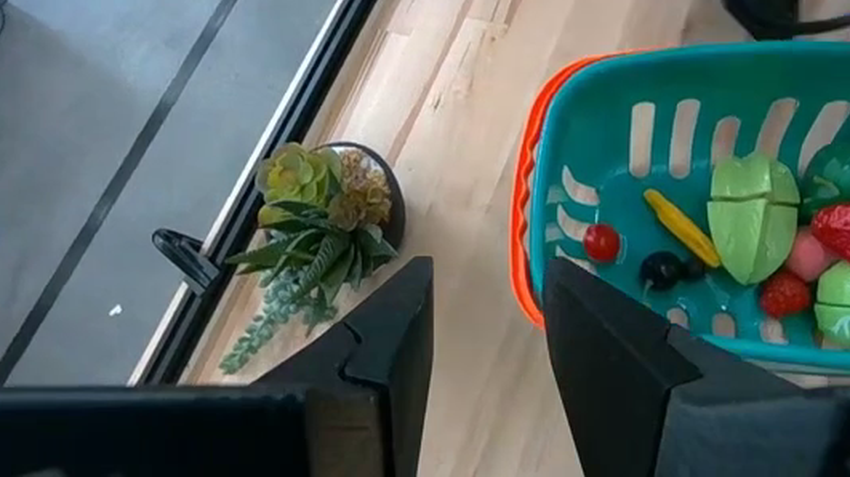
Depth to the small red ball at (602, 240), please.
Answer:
Close to 33.9 centimeters.
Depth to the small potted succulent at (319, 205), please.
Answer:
Close to 32.4 centimeters.
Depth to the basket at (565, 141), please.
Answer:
Close to 32.6 centimeters.
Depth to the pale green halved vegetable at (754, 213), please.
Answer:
Close to 29.9 centimeters.
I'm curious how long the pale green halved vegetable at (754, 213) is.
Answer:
around 7.8 centimeters
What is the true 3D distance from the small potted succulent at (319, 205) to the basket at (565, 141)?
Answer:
My estimate is 15.9 centimeters.
